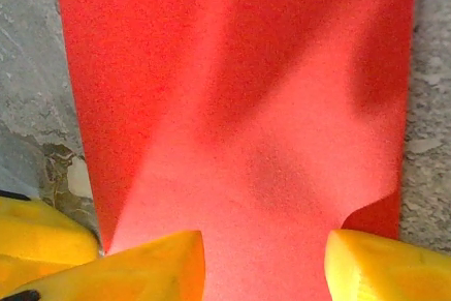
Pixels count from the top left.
**Question:** How far do the fingertips need to slide left or right to match up with the paper at (235, 1)?
**Answer:** 0.008m left

**Question:** How far forward, along the gripper's axis, is the paper at (235, 1) from the tips of the jaws?
**Answer:** 0.015m

**Question:** In the wrist camera, up or down from the end effector centerline, how far is the paper at (235, 1)?
[A] 0.053m up
[B] 0.053m down
**Answer:** [A] 0.053m up

